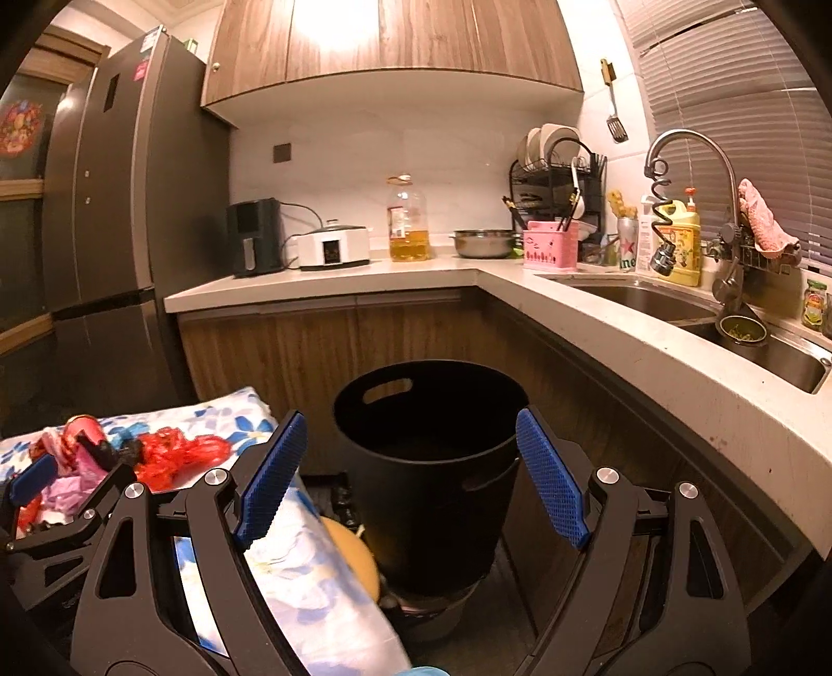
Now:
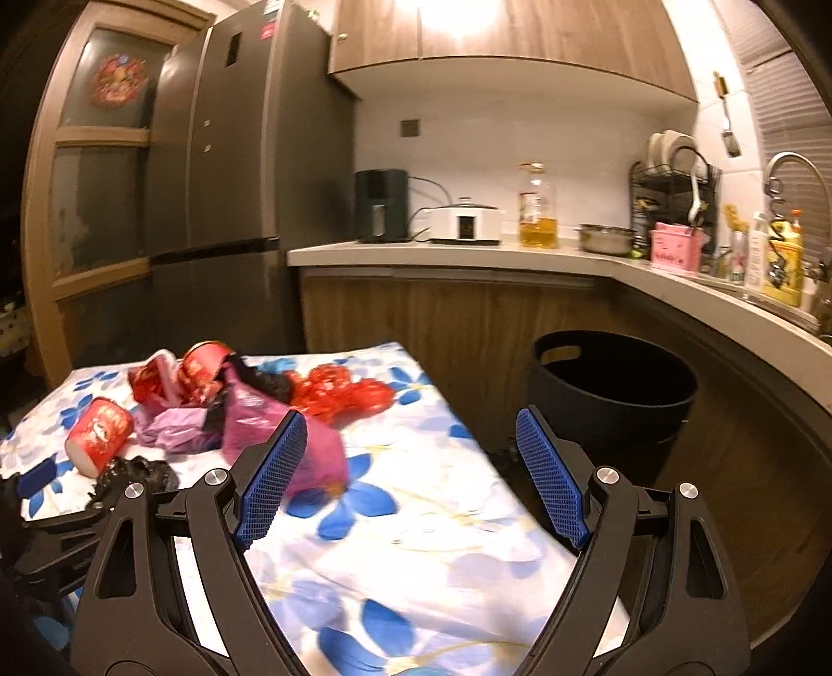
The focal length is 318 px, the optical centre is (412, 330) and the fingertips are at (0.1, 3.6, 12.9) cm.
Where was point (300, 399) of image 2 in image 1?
[140, 464]
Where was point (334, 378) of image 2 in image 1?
[168, 441]
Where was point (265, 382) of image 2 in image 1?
[112, 452]
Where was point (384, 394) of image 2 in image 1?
[221, 447]
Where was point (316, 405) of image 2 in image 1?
[154, 467]
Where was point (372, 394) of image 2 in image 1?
[208, 450]
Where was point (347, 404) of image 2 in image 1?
[185, 462]
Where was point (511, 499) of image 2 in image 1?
[311, 548]
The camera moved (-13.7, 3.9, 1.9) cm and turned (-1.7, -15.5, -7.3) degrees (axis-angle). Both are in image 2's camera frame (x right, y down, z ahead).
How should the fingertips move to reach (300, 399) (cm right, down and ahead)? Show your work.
Match in image 1: (140, 464)
Lens distortion: too large to triangulate
Depth: about 31.9 cm
Right of the camera: about -11.9 cm
Down from the camera: about 7.3 cm
From the fingertips = (right, down, depth) - fingertips = (-11.9, 7.3, 31.9) - (0.1, 3.6, 12.9) = (-12.0, 3.7, 19.0) cm
Between the fingers? no
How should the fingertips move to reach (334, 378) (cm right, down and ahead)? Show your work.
Match in image 1: (168, 441)
Lens distortion: too large to triangulate
Depth: about 33.6 cm
Right of the camera: about -8.5 cm
Down from the camera: about 5.2 cm
From the fingertips = (right, down, depth) - fingertips = (-8.5, 5.2, 33.6) - (0.1, 3.6, 12.9) = (-8.6, 1.6, 20.7) cm
Between the fingers? no
